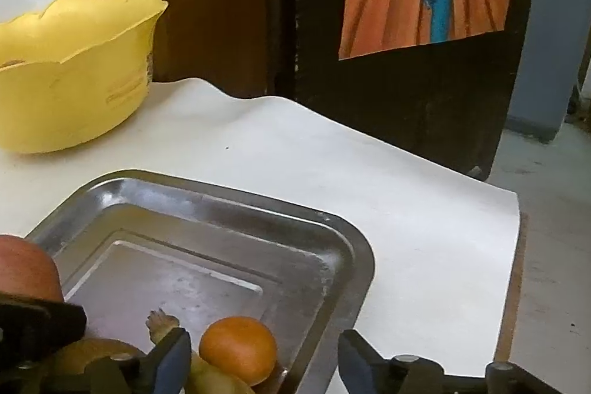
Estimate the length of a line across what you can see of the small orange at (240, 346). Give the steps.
Physical span ≈ 3.4 cm
Edges: (206, 329), (277, 365)
Span in the image = √((277 - 206)² + (365 - 329)²) = 80 px
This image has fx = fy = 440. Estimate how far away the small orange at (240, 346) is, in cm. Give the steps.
Distance = focal length × physical span / span in the image = 440 × 3.4 / 80 = 18.7 cm
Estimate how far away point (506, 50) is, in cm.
97.2
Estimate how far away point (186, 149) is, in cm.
33.7
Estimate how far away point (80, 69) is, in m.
0.272
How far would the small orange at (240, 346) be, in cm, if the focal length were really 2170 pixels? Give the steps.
Distance = focal length × physical span / span in the image = 2170 × 3.4 / 80 = 92.2 cm
